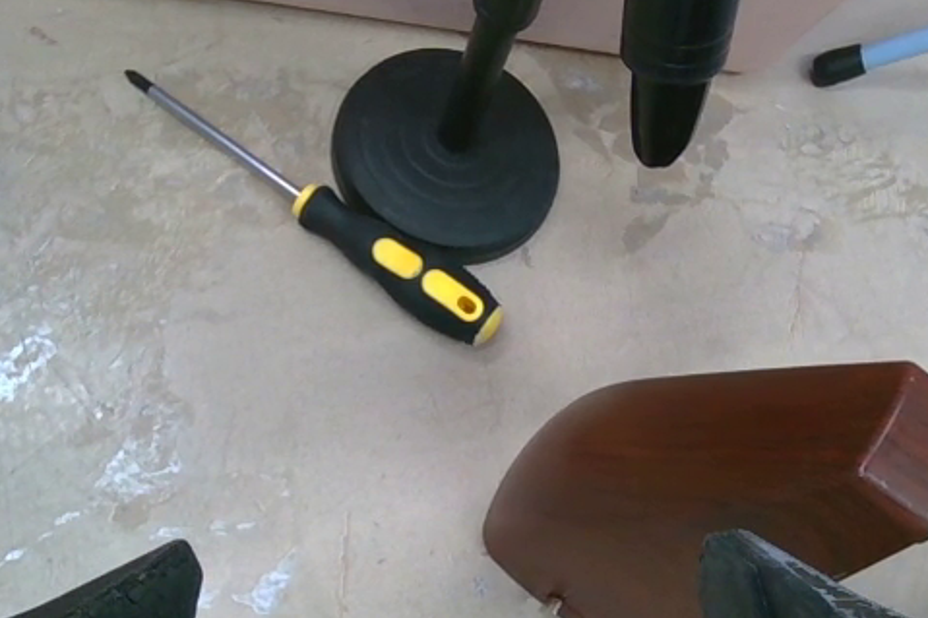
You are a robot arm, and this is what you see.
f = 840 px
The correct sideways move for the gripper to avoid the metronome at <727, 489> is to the left.
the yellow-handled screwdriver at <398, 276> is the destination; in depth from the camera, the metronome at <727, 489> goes farther
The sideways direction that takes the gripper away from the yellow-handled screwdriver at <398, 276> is right.
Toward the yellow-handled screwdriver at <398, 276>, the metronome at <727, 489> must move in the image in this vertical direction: up.
